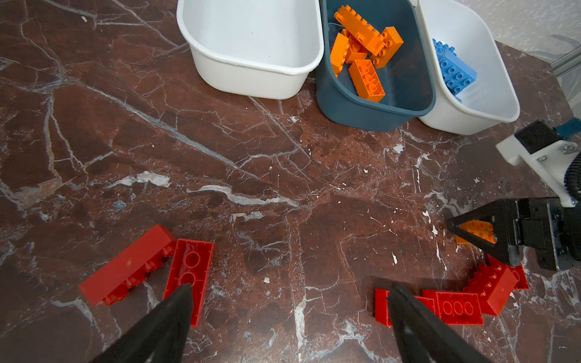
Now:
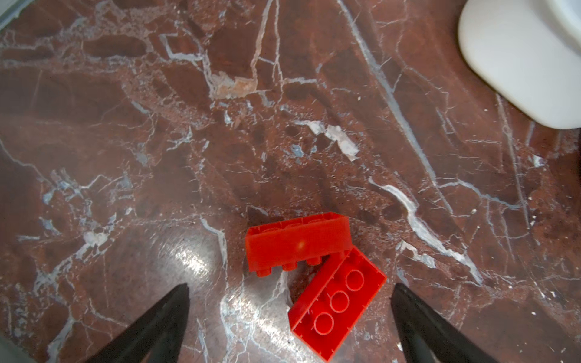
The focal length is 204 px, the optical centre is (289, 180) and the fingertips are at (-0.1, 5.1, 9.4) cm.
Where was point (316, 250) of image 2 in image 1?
[142, 258]
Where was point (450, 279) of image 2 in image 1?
[277, 216]
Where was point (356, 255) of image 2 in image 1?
[184, 243]
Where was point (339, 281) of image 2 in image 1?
[183, 268]
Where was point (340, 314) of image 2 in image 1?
[192, 288]
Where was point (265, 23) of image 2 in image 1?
[49, 136]
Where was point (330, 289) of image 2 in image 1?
[178, 277]
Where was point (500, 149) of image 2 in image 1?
[267, 124]
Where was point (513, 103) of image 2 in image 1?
[260, 97]
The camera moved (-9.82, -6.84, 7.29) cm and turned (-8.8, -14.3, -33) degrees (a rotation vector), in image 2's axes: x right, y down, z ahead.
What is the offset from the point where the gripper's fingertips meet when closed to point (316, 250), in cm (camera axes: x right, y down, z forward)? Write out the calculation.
In image 1: (142, 258)
Lens distortion: small
Without the rotation = (142, 258) rotated by (8.8, 14.3, 33) degrees = (201, 153)
Parallax in x = 201 - 316 = -115 px
Pixels from centre = 201 - 289 = -88 px
Depth = (focal length * move right - pixels from centre * move ahead) / parallax = (204 * (-9.82) - (-88) * 7.29) / (-115) = (-2003.28 - (-641.52)) / (-115) = -1361.76 / (-115) = 11.8 cm
Right of the camera ~ 1.6 cm
Down from the camera ~ 3.8 cm
Offset = (right, down, depth) - fingertips = (1.6, 3.8, 11.8) - (-0.1, 5.1, 9.4) = (1.7, -1.3, 2.4) cm
Between the fingers? no
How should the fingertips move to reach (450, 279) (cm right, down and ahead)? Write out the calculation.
In image 1: (277, 216)
Lens distortion: small
Without the rotation = (277, 216) rotated by (8.8, 14.3, 33) degrees = (317, 188)
Parallax in x = 317 - 450 = -133 px
Pixels from centre = 317 - 289 = 28 px
Depth = (focal length * move right - pixels from centre * move ahead) / parallax = (204 * (-9.82) - 28 * 7.29) / (-133) = (-2003.28 - 204.12) / (-133) = -2207.4 / (-133) = 16.6 cm
Right of the camera ~ 13.2 cm
Down from the camera ~ 7.5 cm
Offset = (right, down, depth) - fingertips = (13.2, 7.5, 16.6) - (-0.1, 5.1, 9.4) = (13.3, 2.4, 7.2) cm
Between the fingers? no
